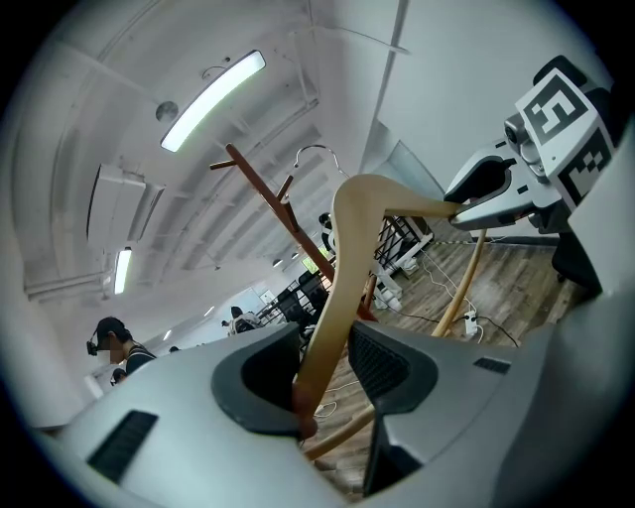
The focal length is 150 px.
From the lens, the spot at <410, 275> is about 2.3 m away.
The distance from the camera to the spot at <408, 257> comes out to 2.6 m.
Of the spot at <408, 224> and the spot at <290, 257>, the more remote from the camera is the spot at <290, 257>.
From the spot at <410, 275> to the spot at <290, 257> it is 4.2 m.
In the comparison between the spot at <447, 242> and the spot at <342, 387>, the closer to the camera is the spot at <342, 387>.
